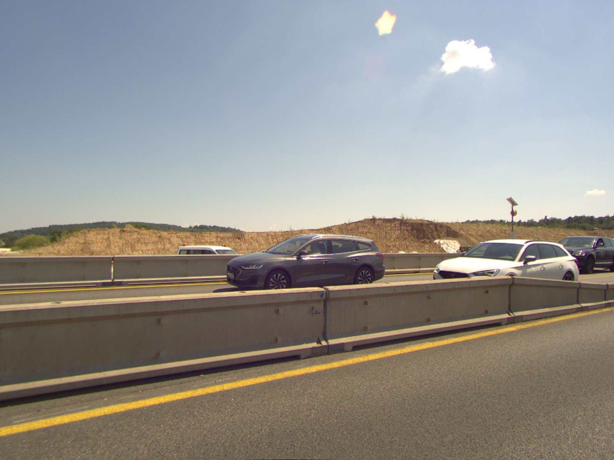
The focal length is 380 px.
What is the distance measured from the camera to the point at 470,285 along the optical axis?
6.42 metres

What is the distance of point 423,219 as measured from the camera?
217ft

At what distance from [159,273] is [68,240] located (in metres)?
44.0

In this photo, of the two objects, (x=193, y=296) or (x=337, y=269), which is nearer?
(x=193, y=296)

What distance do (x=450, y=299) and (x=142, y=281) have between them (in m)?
8.13

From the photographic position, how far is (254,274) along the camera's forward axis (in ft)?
31.6

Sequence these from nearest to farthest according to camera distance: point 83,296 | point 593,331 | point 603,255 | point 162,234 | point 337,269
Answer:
point 593,331 < point 83,296 < point 337,269 < point 603,255 < point 162,234

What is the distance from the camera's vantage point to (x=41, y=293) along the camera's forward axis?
324 inches

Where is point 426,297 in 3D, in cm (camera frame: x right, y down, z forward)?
(182, 99, 586)

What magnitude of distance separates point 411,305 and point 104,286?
25.6 ft

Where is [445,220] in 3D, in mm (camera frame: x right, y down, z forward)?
(24249, -1643, 67701)

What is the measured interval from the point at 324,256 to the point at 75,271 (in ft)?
21.8

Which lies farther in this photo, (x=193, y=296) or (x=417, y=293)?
(x=193, y=296)

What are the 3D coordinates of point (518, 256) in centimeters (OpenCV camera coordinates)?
(526, 63, 969)

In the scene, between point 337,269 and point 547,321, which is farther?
point 337,269

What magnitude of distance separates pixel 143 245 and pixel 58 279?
44.2m

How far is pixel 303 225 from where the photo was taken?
6550cm

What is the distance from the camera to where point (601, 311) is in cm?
787

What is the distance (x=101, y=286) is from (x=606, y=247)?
21968 mm

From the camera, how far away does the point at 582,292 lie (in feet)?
28.0

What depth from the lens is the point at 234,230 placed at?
60420mm

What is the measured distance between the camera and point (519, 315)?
7.05 metres

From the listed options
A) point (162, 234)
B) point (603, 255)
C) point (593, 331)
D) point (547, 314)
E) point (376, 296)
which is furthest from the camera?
point (162, 234)
